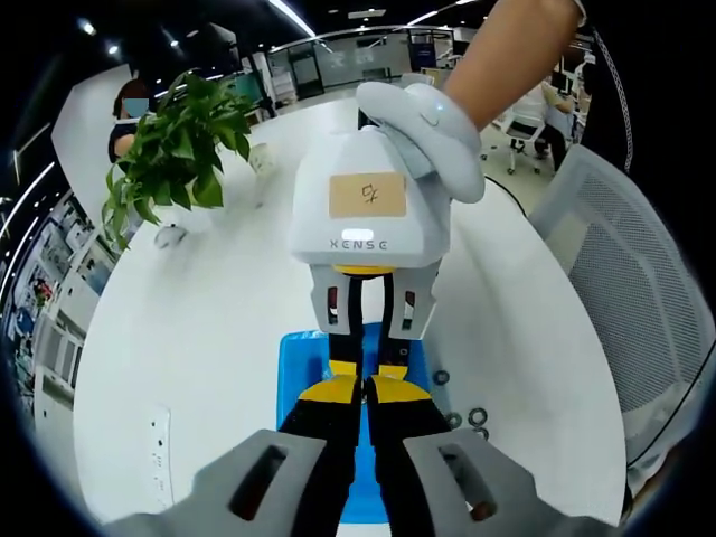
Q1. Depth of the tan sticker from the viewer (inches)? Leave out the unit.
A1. 2.9

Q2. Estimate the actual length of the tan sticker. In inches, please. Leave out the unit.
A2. 1.0

